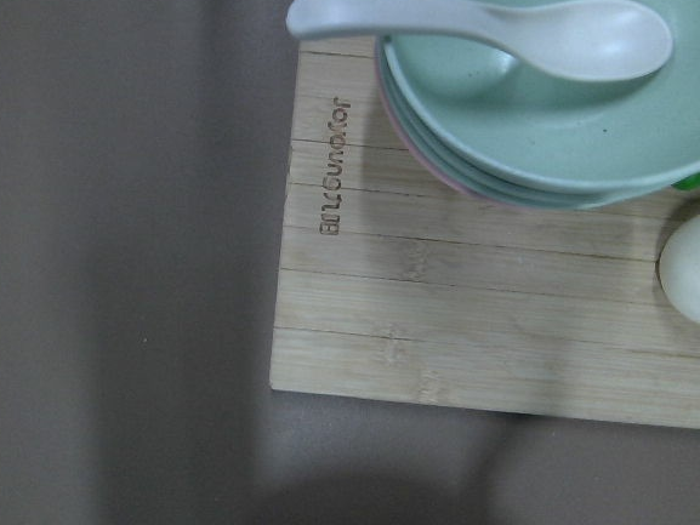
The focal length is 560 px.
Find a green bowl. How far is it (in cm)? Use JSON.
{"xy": [547, 133], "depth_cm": 22.5}
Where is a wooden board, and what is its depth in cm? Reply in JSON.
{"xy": [442, 297], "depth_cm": 29.0}
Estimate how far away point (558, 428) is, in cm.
30.4
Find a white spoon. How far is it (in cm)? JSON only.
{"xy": [593, 39], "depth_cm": 21.7}
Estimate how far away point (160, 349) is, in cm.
30.6
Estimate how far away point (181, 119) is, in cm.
30.1
